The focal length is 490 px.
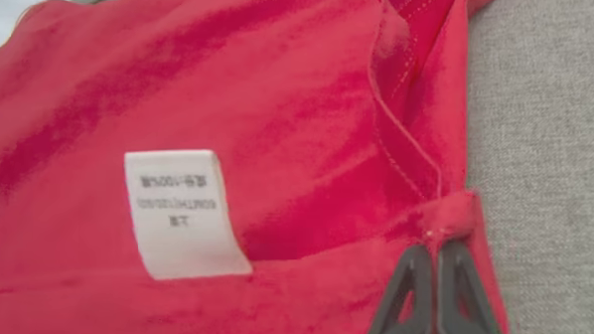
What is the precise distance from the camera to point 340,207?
0.143m

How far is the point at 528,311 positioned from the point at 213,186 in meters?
0.078

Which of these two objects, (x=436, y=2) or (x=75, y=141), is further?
(x=75, y=141)

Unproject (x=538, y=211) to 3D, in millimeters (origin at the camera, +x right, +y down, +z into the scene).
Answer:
(64, 11, 120)

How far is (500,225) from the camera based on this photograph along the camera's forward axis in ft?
0.401

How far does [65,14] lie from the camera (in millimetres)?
291

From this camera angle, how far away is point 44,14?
0.303 metres

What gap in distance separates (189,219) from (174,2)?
167 mm

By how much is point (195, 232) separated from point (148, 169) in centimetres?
1.7

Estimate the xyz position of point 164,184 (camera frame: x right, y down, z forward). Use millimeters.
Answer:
(-28, 4, 119)

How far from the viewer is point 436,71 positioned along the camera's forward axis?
0.528 ft

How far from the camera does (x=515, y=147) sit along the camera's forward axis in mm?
137

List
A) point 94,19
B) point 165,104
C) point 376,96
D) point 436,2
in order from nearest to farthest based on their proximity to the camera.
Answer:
point 376,96 → point 436,2 → point 165,104 → point 94,19

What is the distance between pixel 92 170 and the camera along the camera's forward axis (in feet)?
0.658

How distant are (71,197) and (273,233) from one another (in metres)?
0.088

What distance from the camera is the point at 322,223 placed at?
14.2 centimetres

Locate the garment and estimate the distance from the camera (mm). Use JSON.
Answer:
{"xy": [87, 233], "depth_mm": 177}
